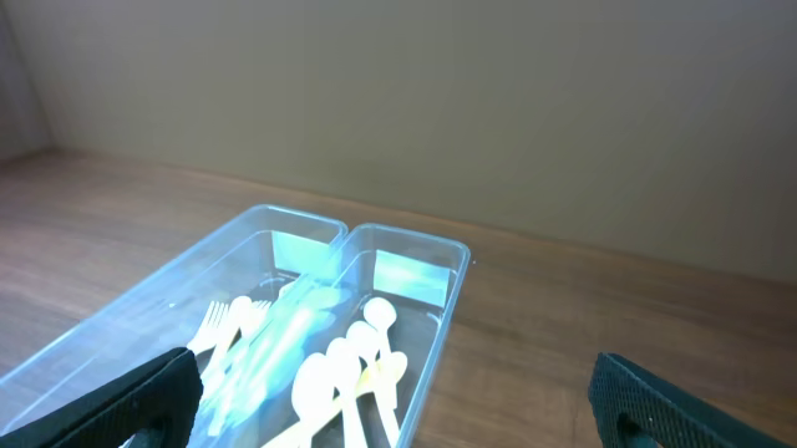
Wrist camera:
How far is the yellow spoon @ (x=391, y=366) from the end effector fingertips? Reply in plain English.
The gap from the gripper tips to the yellow spoon @ (x=391, y=366) is around 30.9 cm.
Figure out whether the white spoon @ (x=344, y=360) lies left or right of the hand. Reply in plain English.
The side of the gripper that the white spoon @ (x=344, y=360) is on is the left.
How far into the scene is the white spoon @ (x=344, y=360), counting from the camera? Reply in plain English.
From the lens, the white spoon @ (x=344, y=360) is about 38.4 cm away.
sideways offset the white fork @ (x=201, y=344) vs gripper
Reply in plain English.
For the fingers to line up with the white fork @ (x=201, y=344), the hand should shift 20.6 cm left.
Along the approach vector, what's the offset from the TCP to the white fork @ (x=201, y=344)? Reply in plain English.
Ignoring sideways offset, the white fork @ (x=201, y=344) is ahead of the fingertips along the tool axis by 25.8 cm.
